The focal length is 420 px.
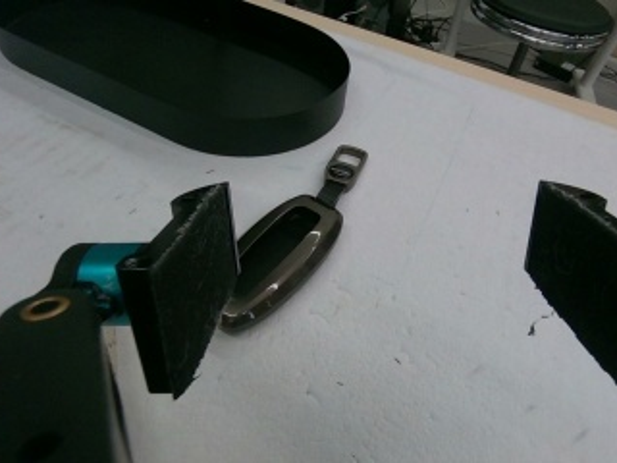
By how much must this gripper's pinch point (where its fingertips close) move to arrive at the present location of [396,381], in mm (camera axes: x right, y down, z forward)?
(19, 59, 69)

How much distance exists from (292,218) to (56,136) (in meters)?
0.17

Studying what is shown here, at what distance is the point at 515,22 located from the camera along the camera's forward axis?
33.61 inches

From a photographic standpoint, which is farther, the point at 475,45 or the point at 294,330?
the point at 475,45

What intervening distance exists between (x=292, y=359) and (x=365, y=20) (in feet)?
5.67

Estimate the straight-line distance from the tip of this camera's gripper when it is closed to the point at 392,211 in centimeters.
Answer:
14.3

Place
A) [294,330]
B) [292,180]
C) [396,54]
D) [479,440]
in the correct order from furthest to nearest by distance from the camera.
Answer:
1. [396,54]
2. [292,180]
3. [294,330]
4. [479,440]

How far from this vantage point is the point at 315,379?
0.18m

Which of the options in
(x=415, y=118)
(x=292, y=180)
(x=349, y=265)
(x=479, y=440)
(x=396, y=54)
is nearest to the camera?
(x=479, y=440)

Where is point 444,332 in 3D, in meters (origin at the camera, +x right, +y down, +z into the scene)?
(0.066, 0.049, 0.196)

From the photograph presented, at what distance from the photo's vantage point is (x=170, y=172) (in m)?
0.26

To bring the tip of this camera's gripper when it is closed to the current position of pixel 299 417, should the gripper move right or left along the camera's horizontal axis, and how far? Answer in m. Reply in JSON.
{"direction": "left", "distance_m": 0.023}

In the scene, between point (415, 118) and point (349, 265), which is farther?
point (415, 118)

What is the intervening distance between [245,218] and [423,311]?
109 millimetres

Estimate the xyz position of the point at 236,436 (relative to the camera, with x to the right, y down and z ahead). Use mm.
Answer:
(-27, 79, 163)

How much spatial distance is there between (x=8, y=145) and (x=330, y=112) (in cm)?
19.8

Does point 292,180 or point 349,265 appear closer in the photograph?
point 349,265

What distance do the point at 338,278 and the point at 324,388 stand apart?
57 mm

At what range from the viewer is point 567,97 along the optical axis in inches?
14.43

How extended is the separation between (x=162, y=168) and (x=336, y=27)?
0.27m

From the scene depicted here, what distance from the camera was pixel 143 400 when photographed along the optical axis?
171 mm

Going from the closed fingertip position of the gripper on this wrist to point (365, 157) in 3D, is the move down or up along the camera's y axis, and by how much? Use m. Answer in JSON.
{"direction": "up", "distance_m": 0.056}

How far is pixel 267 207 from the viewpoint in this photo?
0.25 m

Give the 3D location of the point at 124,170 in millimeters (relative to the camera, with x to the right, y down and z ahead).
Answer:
(-108, -36, 260)

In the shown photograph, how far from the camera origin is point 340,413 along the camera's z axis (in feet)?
0.56

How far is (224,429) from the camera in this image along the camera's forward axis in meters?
0.17

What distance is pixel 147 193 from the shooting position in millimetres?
248
